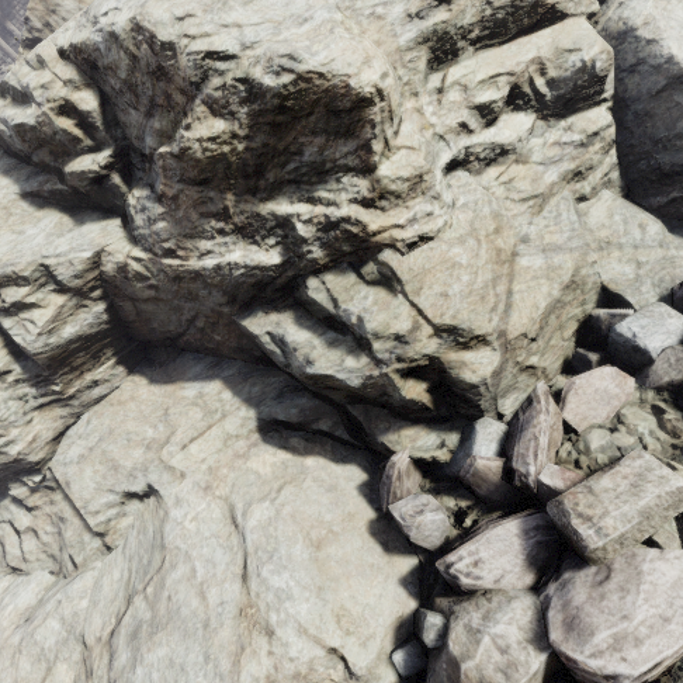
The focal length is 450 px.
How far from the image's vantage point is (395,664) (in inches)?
175

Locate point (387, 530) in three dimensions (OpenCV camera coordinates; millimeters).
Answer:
(546, 2350, 5510)

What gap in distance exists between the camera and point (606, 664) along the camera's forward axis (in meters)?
3.37

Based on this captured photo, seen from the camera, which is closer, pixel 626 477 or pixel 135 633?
pixel 626 477

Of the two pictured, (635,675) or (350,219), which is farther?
(350,219)

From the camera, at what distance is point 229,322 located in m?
6.30

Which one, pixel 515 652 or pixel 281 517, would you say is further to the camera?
pixel 281 517

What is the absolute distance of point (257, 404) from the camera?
675 cm

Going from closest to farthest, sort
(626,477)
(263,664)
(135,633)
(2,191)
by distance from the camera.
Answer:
(626,477) < (263,664) < (135,633) < (2,191)

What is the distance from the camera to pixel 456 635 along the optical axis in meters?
3.93

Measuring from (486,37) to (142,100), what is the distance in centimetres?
393

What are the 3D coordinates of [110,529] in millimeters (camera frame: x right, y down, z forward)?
(-3717, 3016, 6849)

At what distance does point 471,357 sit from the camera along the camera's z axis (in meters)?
4.84

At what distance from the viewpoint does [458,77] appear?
5.25 meters

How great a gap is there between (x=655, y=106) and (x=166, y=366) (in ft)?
24.8

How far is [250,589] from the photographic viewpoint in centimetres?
507

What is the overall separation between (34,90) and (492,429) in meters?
6.54

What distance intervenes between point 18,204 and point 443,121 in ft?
18.7

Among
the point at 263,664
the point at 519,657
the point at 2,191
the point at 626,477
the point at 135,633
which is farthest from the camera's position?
the point at 2,191

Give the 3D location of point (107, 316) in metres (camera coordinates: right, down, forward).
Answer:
(-3.52, -0.35, 6.53)

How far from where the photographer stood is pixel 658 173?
592 centimetres

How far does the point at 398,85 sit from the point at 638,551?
486cm

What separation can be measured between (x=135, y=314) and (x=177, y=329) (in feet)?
2.12
